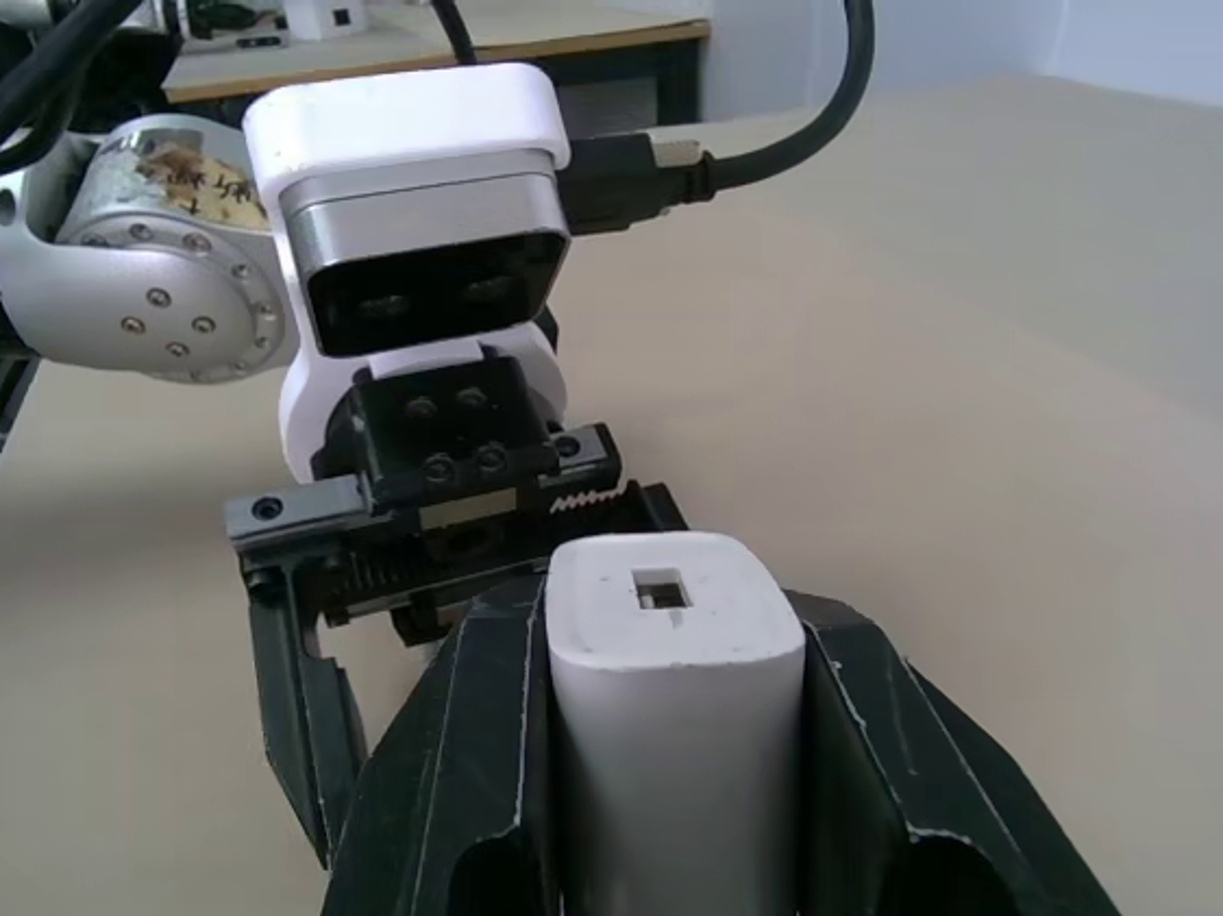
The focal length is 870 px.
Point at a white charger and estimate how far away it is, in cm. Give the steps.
Position in the image: (673, 632)
Endpoints: (567, 776), (795, 773)
Apparent size = sqrt((795 - 567)**2 + (776 - 773)**2) = 228 px
True size ~ 1.9 cm
Distance from the camera = focal length * true size / apparent size = 870 * 1.9 / 228 = 7.2 cm
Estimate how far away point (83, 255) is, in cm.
22.5
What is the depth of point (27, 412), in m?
0.404
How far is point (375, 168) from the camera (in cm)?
12.9
